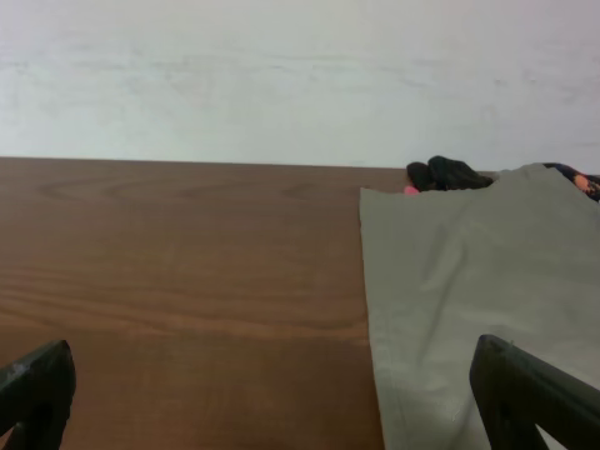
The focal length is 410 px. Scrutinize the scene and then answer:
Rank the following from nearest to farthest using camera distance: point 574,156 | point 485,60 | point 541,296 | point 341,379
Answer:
point 341,379 < point 541,296 < point 485,60 < point 574,156

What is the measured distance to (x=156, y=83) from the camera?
0.543m

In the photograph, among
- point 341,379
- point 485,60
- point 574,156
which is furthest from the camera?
point 574,156

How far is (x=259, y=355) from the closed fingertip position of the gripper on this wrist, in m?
0.220

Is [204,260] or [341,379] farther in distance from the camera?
[204,260]

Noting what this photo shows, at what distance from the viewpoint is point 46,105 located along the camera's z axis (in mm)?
558

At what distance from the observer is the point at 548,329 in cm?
31.2

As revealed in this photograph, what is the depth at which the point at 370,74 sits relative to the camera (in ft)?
1.772

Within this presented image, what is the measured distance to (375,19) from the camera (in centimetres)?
50.7

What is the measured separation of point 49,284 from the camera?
1.166 feet

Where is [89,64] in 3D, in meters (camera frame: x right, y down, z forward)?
(-0.288, -0.220, 0.530)

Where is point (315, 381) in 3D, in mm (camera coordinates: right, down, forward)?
(11, 111, 288)

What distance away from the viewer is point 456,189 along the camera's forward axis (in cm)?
52.7

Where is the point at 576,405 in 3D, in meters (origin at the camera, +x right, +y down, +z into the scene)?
(0.044, 0.029, 0.068)

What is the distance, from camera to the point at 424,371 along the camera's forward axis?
291 millimetres

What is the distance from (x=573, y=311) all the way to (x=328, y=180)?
32.0cm

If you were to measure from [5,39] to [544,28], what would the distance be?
69.5cm

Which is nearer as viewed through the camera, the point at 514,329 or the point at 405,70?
the point at 514,329

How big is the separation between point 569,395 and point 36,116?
68.5cm

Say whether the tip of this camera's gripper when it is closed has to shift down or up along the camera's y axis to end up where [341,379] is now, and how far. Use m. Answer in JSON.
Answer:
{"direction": "down", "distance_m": 0.075}

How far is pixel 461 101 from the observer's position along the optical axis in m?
0.559

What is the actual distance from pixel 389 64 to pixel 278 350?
0.400 meters

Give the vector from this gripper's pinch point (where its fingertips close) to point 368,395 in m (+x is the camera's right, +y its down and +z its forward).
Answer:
(0.054, 0.082, 0.186)

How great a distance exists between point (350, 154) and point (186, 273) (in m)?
0.317

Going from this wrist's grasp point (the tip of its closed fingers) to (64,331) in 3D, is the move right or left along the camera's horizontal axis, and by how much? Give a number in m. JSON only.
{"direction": "left", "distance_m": 0.181}

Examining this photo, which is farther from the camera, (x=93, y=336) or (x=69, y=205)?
(x=69, y=205)

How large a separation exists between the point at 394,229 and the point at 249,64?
0.939 ft
